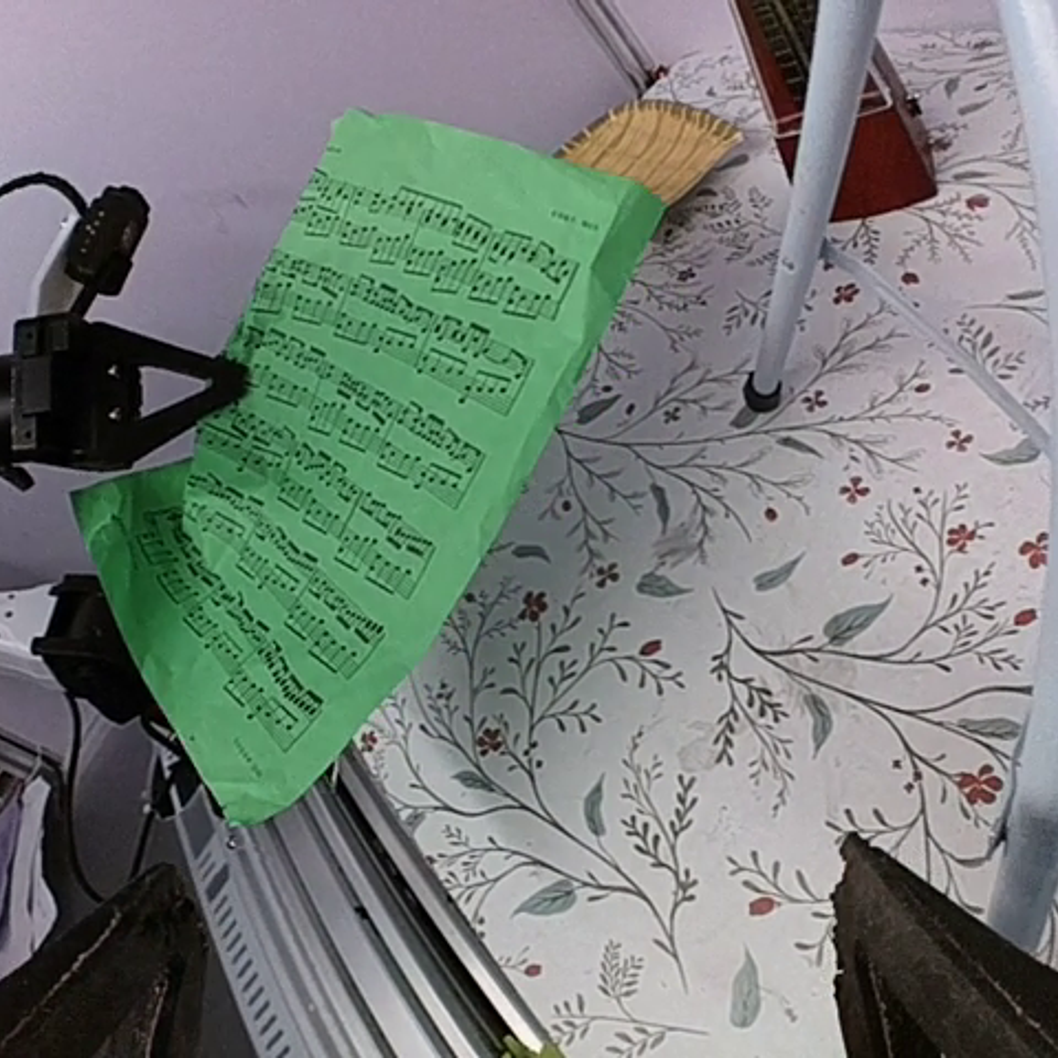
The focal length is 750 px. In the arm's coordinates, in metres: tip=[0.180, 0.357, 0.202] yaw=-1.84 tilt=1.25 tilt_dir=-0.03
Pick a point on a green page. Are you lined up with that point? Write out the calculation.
Green page: pixel (285, 571)
Going straight down, the gripper lands at: (845, 974)
Gap right in the image ≈ -0.163 m
Gap up in the image ≈ 0.177 m
Image right, in the arm's axes = (cos(yaw), sin(yaw)) = (cos(-1.84), sin(-1.84)) = (-0.266, -0.964)
Image up, in the arm's axes = (-sin(yaw), cos(yaw)) = (0.964, -0.266)
Move = gap right × image right + gap up × image up = -0.163 × (-0.266, -0.964) + 0.177 × (0.964, -0.266) = (0.214, 0.110) m
Goal = tip + move = (0.180, 0.357) + (0.214, 0.110) = (0.394, 0.467) m
Length of the move = √(0.214² + 0.110²) = 0.241 m
Lined up (within 0.02 m)? 0.241 ≥ 0.02, so no
